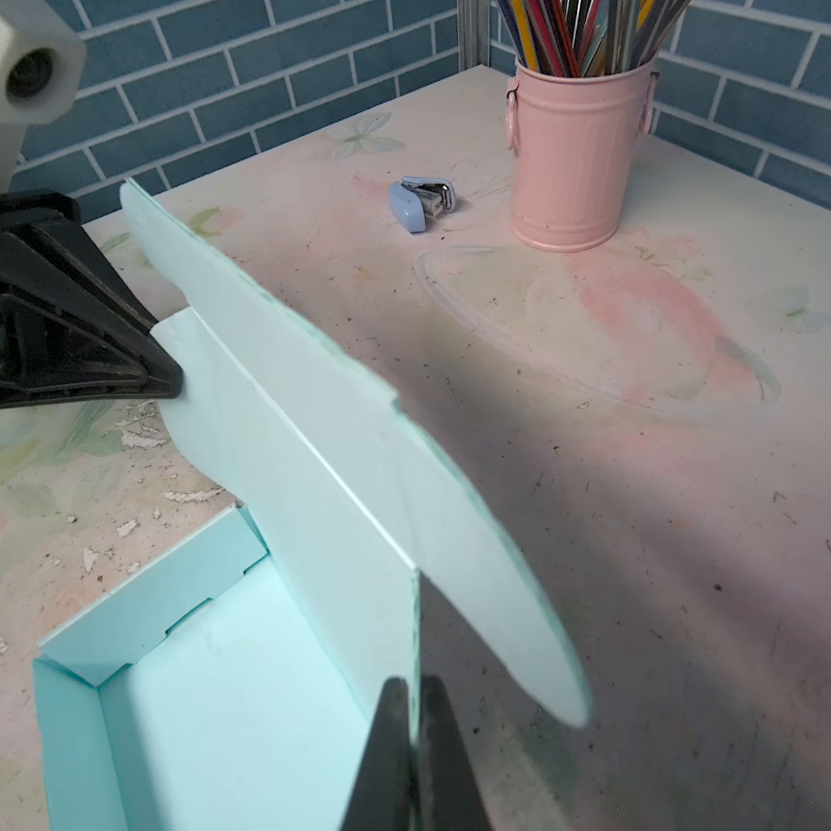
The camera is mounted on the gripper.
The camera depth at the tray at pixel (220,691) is 223mm.
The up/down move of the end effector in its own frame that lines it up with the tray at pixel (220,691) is 115mm down.
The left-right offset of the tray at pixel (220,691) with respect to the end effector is 87mm left.
